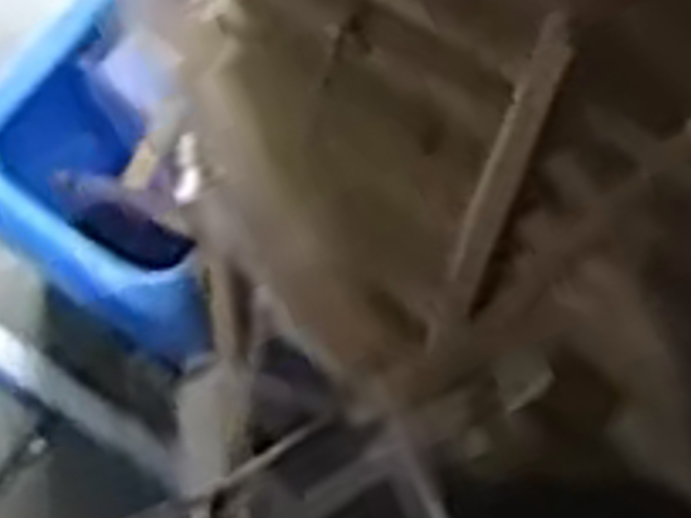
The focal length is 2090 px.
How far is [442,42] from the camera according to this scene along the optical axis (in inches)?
27.27

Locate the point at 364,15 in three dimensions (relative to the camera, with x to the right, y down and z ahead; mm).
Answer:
(6, -83, 706)

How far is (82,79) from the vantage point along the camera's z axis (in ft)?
3.294

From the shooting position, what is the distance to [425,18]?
69.1 cm

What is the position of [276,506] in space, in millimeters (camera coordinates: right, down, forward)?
(-24, 86, 734)

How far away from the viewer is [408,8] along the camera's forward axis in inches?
27.24

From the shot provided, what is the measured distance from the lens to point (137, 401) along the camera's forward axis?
1.065 meters

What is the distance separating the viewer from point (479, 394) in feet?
2.635

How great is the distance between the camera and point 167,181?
948 mm

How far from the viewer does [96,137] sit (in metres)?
1.008

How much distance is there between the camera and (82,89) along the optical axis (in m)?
1.004
